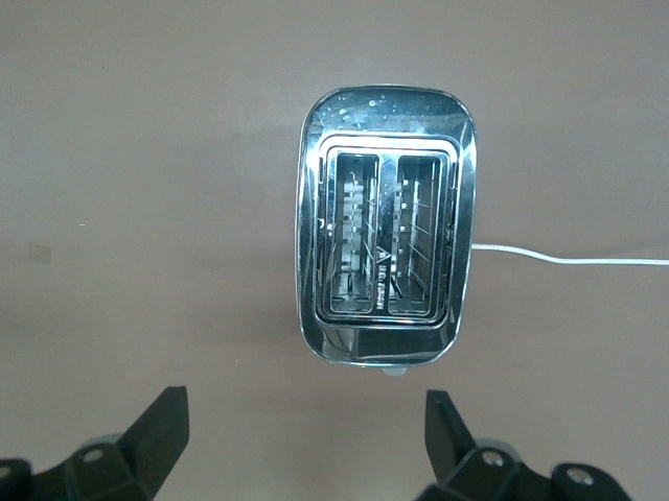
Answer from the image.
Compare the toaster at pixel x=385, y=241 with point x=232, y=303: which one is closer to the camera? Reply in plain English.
The toaster at pixel x=385, y=241 is closer.
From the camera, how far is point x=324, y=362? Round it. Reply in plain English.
I'd estimate 0.57 m.
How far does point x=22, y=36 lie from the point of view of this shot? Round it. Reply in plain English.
It's about 0.50 m away.
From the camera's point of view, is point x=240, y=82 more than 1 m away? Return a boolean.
false
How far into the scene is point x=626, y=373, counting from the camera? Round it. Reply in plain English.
About 0.56 m.
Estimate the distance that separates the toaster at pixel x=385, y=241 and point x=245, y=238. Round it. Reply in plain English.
They're about 0.25 m apart.
